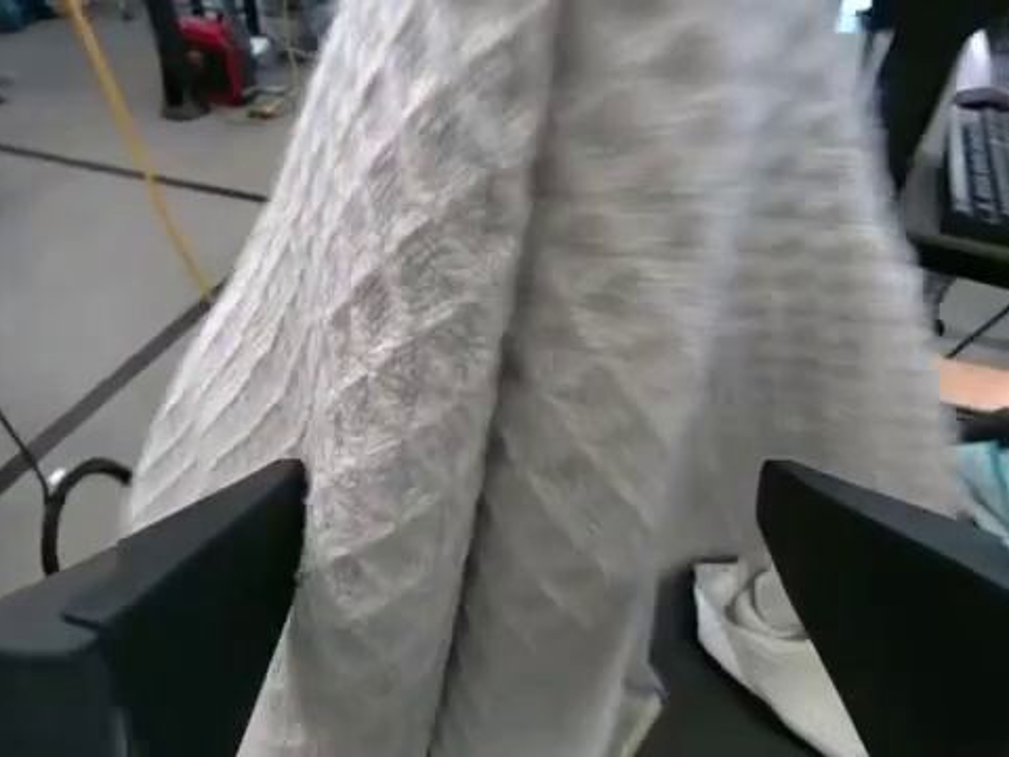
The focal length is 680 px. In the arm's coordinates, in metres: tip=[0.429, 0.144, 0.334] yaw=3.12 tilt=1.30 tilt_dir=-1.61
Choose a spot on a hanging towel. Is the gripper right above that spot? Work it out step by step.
Hanging towel: pixel (553, 316)
Where the gripper would land: (537, 504)
Error right in the image ≈ 0.000 m
Error up in the image ≈ 0.003 m
Image right, in the arm's axes = (cos(yaw), sin(yaw)) = (cos(3.12), sin(3.12)) = (-1.000, 0.022)
Image up, in the arm's axes = (-sin(yaw), cos(yaw)) = (-0.022, -1.000)
Move = error right × image right + error up × image up = 0.000 × (-1.000, 0.022) + 0.003 × (-0.022, -1.000) = (0.000, -0.003) m
Goal = tip + move = (0.429, 0.144) + (0.000, -0.003) = (0.429, 0.141) m
Distance to move = √(0.000² + (-0.003)²) = 0.003 m
Lined up (within 0.02 m)? 0.003 < 0.02, so yes
